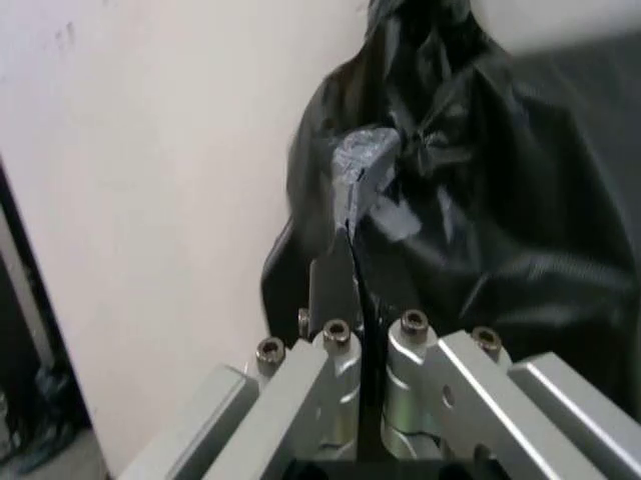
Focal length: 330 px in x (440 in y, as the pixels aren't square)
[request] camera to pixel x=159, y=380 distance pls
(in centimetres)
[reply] Estimated at 53 centimetres.
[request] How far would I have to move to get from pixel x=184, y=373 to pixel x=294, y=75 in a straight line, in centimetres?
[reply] I'd say 37 centimetres.
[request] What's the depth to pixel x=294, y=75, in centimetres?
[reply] Pixel x=294, y=75 sits about 29 centimetres away.
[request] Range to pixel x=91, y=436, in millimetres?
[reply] Approximately 952 millimetres.
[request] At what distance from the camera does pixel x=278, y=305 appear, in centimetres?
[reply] Estimated at 26 centimetres.
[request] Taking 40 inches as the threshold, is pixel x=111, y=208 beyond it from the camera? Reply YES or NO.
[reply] NO.
